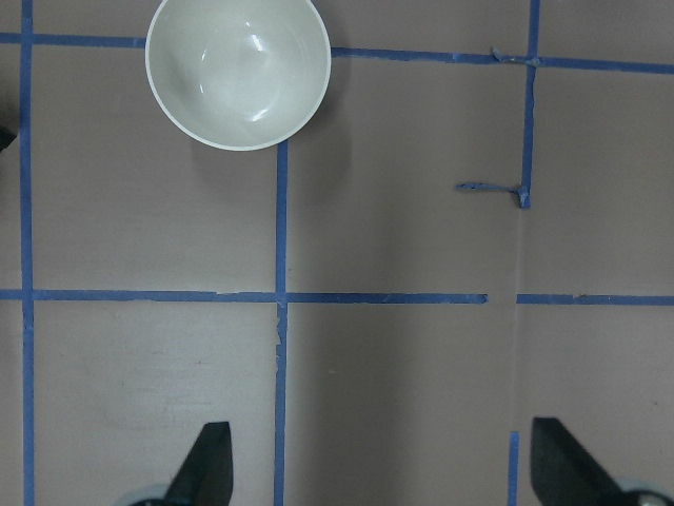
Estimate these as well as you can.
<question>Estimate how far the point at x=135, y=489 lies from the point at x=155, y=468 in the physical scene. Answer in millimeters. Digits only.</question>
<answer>29</answer>
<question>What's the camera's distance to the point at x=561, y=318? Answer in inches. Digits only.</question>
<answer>19.7</answer>
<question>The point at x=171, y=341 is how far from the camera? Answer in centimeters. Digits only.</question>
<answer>47.4</answer>
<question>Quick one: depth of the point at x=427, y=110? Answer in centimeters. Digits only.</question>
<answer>48.0</answer>
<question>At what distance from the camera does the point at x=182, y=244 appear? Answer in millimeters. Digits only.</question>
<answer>471</answer>
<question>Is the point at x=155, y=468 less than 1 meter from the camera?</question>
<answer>yes</answer>
